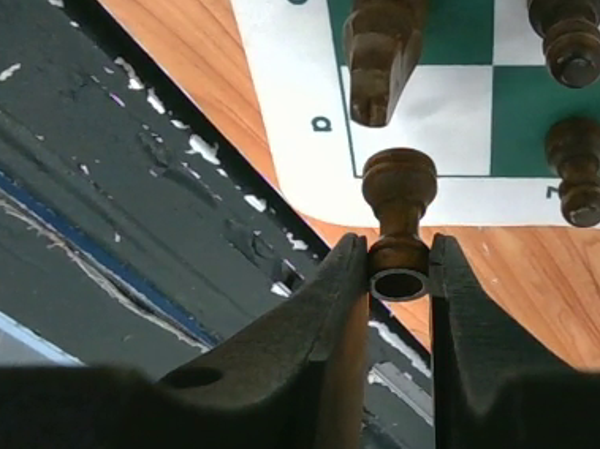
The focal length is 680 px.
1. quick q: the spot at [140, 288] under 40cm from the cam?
yes
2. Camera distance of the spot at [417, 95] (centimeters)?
16.4cm
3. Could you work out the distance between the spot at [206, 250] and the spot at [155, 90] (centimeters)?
6.2cm
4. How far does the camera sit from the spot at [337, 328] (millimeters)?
93mm
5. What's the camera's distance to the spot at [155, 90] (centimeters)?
18.2cm
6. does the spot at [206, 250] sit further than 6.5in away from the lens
yes
